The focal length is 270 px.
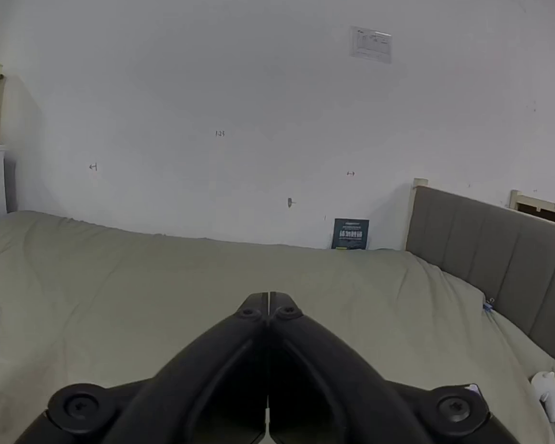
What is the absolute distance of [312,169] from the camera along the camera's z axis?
1213mm

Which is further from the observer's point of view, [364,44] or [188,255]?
[364,44]

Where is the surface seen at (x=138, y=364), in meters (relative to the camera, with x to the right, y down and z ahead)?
(-0.257, 0.280, 0.434)

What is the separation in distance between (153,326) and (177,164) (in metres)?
0.81

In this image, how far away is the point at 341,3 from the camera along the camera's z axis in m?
1.00

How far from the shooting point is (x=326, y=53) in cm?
107.4

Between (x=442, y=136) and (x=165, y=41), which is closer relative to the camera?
(x=165, y=41)

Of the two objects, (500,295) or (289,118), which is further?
(289,118)

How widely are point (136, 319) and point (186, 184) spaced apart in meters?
0.76

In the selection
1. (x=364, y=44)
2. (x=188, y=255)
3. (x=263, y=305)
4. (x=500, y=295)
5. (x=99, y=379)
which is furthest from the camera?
(x=364, y=44)

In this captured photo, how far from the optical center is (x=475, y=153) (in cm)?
123.5

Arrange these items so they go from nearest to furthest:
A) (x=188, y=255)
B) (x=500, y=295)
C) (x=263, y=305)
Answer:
(x=263, y=305)
(x=500, y=295)
(x=188, y=255)

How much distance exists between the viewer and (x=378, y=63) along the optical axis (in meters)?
1.09

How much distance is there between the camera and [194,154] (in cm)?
116.2

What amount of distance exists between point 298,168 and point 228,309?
29.21 inches

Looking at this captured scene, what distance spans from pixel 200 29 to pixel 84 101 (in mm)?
697

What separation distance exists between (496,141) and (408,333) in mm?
1364

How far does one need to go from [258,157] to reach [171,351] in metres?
0.90

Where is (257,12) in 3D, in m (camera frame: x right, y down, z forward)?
(-0.090, -0.961, 1.002)

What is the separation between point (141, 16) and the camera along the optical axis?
96.0 cm

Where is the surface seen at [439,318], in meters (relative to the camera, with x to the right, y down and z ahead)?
(0.436, 0.277, 0.638)

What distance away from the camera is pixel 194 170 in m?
1.18

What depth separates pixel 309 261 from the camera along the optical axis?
3.435ft
